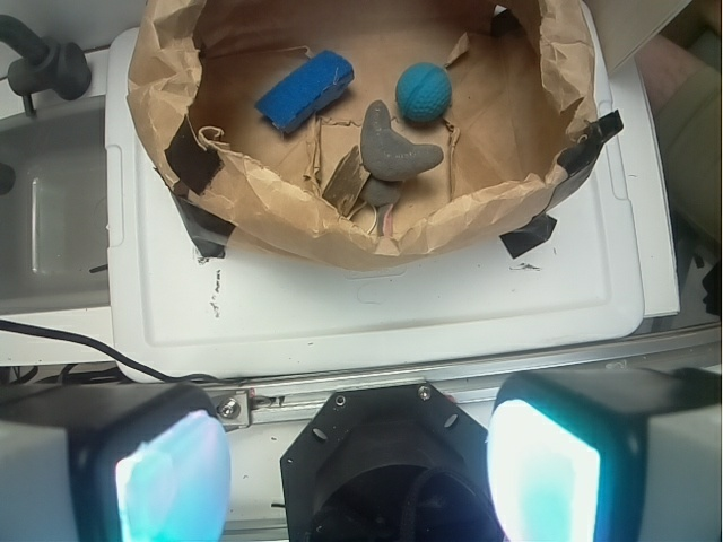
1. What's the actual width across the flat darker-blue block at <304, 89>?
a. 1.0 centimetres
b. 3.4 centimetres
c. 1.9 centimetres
b
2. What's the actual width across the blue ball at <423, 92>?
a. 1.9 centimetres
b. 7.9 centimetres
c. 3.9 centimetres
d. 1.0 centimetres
c
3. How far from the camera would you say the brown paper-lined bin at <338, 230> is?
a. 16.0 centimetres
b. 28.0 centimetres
a
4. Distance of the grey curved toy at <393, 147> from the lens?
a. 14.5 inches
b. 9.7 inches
b
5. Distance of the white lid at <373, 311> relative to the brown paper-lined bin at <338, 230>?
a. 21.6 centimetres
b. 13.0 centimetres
b
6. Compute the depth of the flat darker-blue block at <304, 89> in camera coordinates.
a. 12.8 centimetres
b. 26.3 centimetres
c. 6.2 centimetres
b
